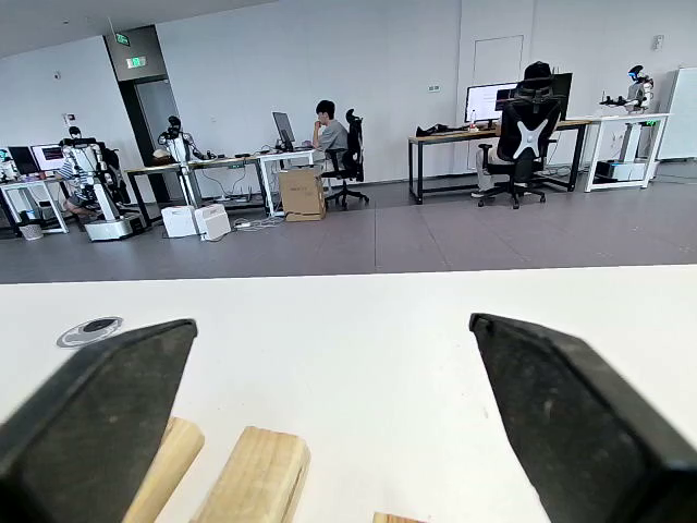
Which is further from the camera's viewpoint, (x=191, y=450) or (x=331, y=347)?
(x=331, y=347)

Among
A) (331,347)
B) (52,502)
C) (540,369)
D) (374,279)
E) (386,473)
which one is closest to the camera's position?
(52,502)

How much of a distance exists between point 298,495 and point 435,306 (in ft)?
0.653

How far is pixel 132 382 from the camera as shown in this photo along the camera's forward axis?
6.9 centimetres

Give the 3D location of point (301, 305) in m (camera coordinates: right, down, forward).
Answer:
(-0.044, 0.019, 0.337)

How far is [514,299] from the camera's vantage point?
0.994ft

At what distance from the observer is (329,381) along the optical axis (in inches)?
9.29

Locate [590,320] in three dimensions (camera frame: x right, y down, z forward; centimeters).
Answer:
(19.7, 2.7, 26.4)

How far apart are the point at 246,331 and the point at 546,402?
0.273 metres

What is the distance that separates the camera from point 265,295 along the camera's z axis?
14.39 inches

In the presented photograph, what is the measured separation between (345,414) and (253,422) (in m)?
0.059

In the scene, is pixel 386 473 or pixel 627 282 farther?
pixel 627 282

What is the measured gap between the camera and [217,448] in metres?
0.196

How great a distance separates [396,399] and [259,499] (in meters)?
0.101

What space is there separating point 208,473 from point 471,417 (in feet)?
0.500

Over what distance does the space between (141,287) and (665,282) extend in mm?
576

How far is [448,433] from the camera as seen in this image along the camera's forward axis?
18.8 centimetres

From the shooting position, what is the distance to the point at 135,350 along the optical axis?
0.071m

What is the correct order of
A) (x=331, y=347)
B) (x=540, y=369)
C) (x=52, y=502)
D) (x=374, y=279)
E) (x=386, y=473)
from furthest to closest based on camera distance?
1. (x=374, y=279)
2. (x=331, y=347)
3. (x=386, y=473)
4. (x=540, y=369)
5. (x=52, y=502)

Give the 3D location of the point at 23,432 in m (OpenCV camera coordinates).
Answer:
(-0.046, 0.020, 0.046)

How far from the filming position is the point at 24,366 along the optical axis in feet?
0.978

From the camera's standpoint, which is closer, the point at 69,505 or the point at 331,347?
the point at 69,505

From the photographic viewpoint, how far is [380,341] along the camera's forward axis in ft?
0.893
